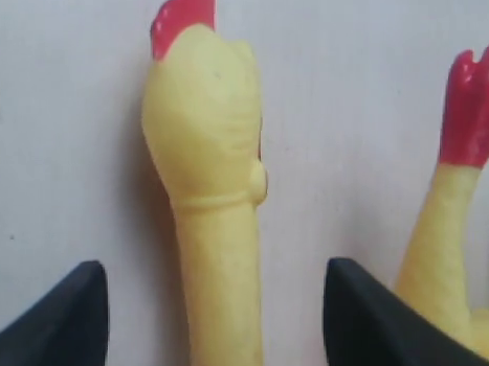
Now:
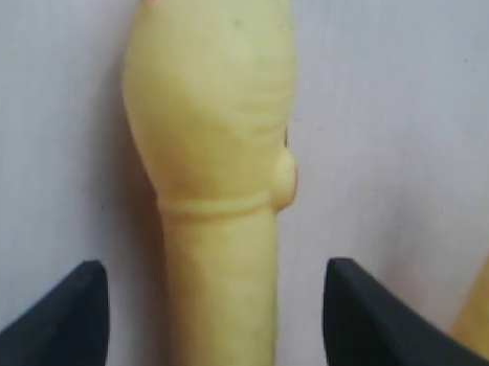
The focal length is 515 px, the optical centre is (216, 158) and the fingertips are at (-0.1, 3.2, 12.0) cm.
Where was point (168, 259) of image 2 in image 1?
[180, 243]
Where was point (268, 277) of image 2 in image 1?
[253, 253]
